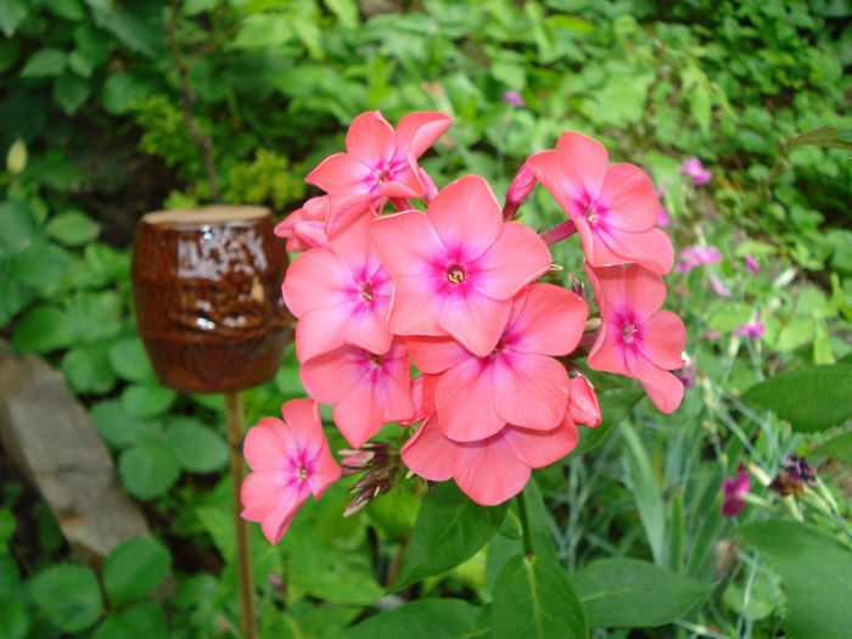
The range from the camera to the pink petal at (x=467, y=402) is 20 cm.
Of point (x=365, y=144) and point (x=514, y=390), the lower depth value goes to point (x=514, y=390).
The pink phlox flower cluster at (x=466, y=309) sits 20 cm from the camera.
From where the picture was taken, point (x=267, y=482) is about 24 cm away.
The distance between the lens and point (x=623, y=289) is 22 cm.
